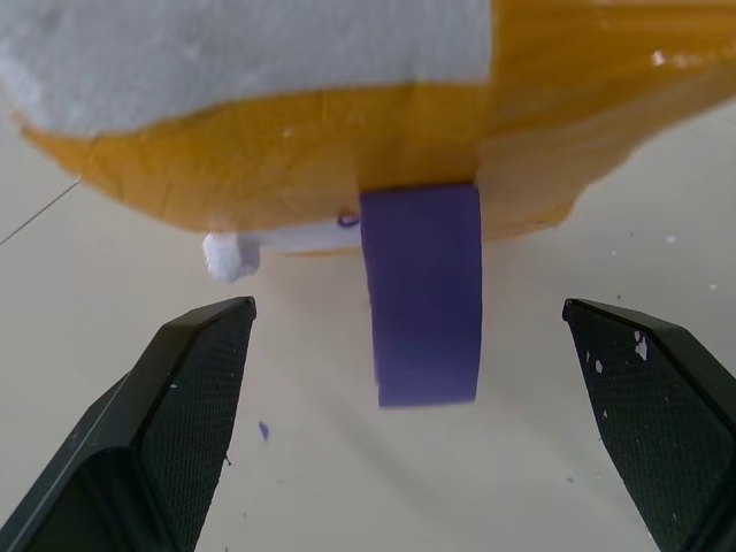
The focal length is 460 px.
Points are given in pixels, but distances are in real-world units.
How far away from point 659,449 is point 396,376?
5.0 centimetres

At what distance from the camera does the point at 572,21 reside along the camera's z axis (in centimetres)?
6.8

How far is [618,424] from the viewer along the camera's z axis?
84 millimetres

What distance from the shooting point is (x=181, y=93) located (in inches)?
2.66

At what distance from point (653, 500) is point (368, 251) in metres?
0.06

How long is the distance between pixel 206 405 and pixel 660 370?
0.07 metres

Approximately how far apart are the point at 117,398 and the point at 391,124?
0.184 ft

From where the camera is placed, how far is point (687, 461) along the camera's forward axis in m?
0.07

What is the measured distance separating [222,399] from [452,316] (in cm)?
4.7

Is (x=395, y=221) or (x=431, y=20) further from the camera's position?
(x=395, y=221)

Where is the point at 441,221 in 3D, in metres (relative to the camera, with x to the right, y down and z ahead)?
(0.014, -0.011, 0.086)

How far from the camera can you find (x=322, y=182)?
8.5 centimetres

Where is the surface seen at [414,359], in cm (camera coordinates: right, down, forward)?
(1.0, 1.7, 9.8)

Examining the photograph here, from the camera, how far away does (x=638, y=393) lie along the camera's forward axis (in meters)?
0.08

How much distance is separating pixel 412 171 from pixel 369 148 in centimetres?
1.2

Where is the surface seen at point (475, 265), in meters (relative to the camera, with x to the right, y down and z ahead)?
(0.021, -0.003, 0.087)

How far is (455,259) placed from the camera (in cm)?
8.7

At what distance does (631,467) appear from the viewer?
0.260 ft

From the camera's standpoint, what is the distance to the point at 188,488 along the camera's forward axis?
0.07 metres

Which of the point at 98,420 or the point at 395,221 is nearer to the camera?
the point at 98,420
